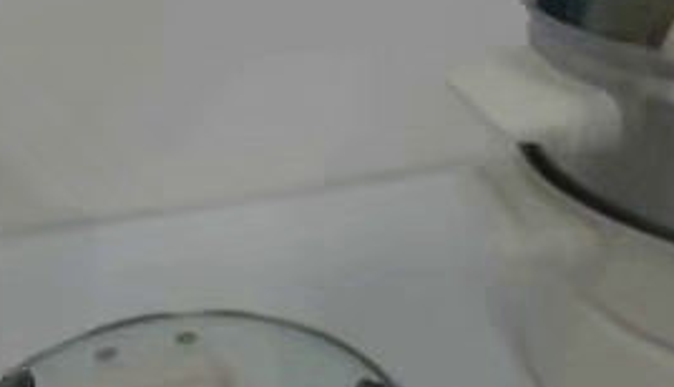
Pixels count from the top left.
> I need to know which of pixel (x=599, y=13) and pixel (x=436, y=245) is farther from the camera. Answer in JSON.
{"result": "pixel (x=436, y=245)"}
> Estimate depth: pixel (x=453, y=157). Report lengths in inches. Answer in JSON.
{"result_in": 29.4}
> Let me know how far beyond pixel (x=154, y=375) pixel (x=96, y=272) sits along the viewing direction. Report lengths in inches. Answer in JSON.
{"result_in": 7.3}
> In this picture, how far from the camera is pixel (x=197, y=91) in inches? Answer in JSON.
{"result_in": 26.5}
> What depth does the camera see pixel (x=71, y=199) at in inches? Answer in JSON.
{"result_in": 27.2}
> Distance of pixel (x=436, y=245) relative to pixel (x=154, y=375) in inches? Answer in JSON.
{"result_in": 10.4}
